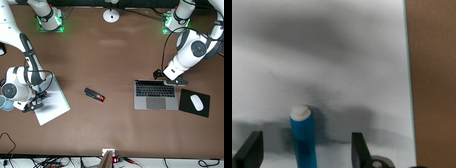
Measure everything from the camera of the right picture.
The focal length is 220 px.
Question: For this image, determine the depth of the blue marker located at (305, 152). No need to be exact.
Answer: The depth is 16 cm.

